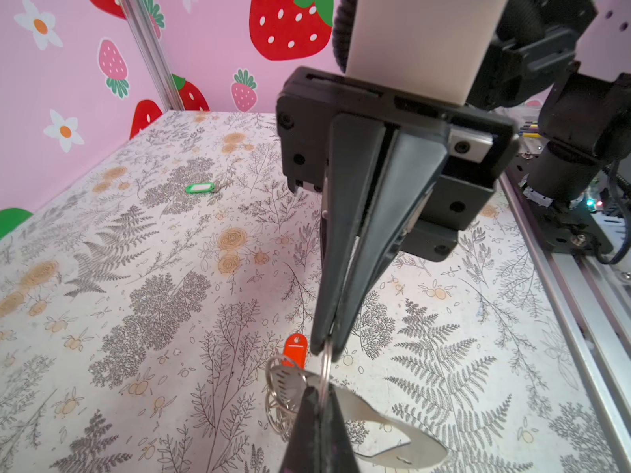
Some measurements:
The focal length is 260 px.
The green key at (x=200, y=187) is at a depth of 44.0 centimeters.
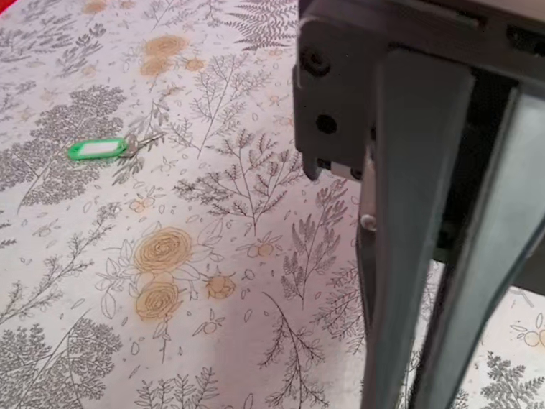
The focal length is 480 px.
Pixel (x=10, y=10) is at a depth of 69.2 centimeters.
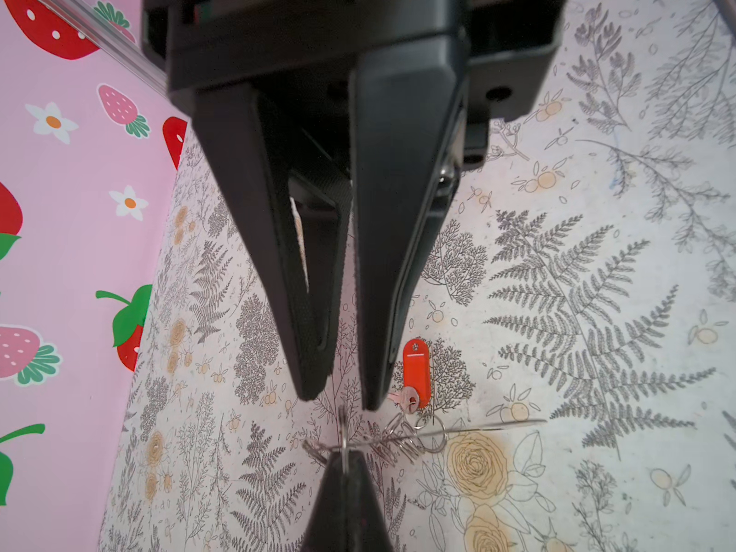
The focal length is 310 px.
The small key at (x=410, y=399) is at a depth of 23.9 centimeters.
